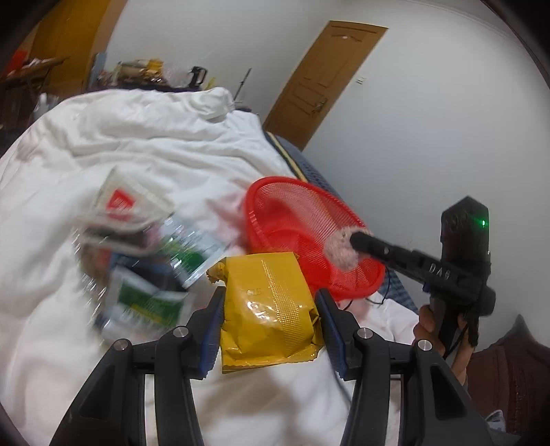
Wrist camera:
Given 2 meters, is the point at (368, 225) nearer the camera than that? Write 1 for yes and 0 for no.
1
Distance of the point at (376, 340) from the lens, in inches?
The point at (376, 340) sits about 3 inches away.
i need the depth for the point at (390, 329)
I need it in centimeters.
About 40 centimeters.
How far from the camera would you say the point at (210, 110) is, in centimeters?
Roughly 64 centimeters from the viewpoint.
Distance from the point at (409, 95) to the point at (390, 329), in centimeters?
Around 168 centimeters.
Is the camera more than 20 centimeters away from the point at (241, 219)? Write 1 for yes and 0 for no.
1
